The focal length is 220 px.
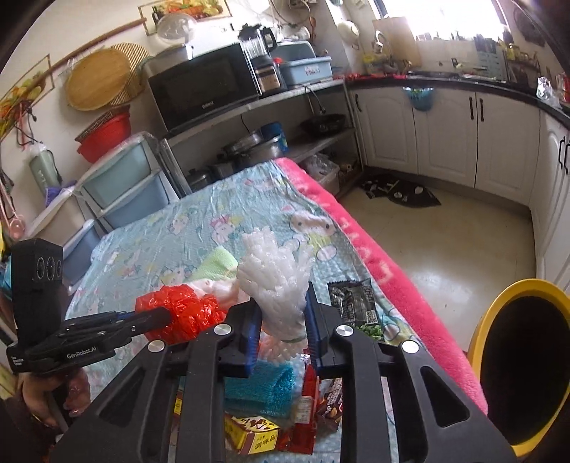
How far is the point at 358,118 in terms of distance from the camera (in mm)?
1288

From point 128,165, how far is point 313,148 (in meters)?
0.943

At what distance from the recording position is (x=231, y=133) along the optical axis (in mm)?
1213

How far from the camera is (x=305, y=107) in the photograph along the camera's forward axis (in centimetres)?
146.3

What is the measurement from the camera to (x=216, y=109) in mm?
722

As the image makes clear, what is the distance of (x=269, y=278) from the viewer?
0.342 feet

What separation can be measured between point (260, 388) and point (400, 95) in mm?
1419

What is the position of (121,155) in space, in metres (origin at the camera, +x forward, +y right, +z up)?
(0.615, -0.605, 0.297)

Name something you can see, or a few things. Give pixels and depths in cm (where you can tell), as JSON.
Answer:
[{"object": "teal cloth", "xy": [260, 388], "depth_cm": 15.3}, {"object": "yellow-rimmed bin", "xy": [499, 303]}, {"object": "microwave", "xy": [203, 89], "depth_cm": 66.4}]

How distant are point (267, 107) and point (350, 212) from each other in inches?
34.78

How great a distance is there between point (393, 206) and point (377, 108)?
63.7 cm

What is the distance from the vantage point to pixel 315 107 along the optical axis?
57.49 inches

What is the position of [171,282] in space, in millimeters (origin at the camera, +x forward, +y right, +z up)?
(359, -203, -90)

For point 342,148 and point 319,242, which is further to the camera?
point 342,148

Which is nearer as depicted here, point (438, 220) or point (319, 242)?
point (319, 242)

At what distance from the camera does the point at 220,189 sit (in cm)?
63.8

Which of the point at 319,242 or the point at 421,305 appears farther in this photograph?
the point at 319,242

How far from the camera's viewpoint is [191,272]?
1.200ft
